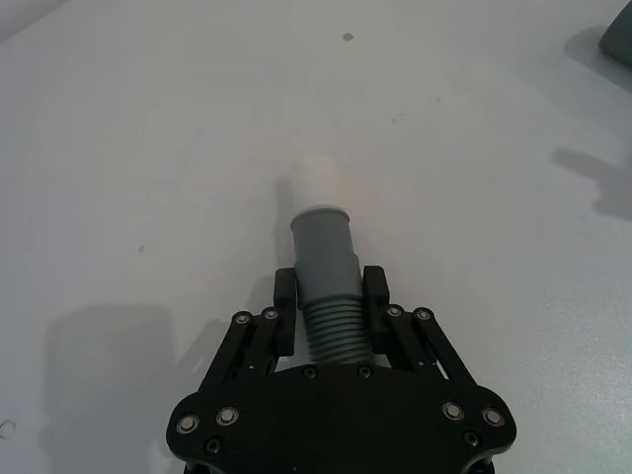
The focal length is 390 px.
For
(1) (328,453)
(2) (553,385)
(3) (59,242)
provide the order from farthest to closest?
(3) (59,242) → (2) (553,385) → (1) (328,453)

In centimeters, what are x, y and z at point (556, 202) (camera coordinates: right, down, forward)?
(10.9, -1.6, 17.3)

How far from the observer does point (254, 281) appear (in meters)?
0.171

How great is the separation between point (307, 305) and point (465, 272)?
0.068m

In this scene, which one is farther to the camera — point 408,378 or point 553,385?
point 553,385

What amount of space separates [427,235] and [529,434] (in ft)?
0.277

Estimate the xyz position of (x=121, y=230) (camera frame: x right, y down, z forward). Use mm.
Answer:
(-89, -4, 179)

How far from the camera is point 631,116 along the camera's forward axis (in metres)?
0.193

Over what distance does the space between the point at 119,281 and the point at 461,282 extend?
0.148 metres

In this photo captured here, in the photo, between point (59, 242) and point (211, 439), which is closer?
point (211, 439)

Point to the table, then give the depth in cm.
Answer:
[148,148], 19.3 cm

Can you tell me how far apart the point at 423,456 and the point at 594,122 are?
0.189 metres

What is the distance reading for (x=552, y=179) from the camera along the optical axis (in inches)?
6.99

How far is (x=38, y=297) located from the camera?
0.174 m

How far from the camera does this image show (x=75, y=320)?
168 millimetres

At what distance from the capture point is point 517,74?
0.645ft

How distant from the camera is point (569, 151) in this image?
0.182m

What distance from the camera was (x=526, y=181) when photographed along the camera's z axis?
17.8 centimetres
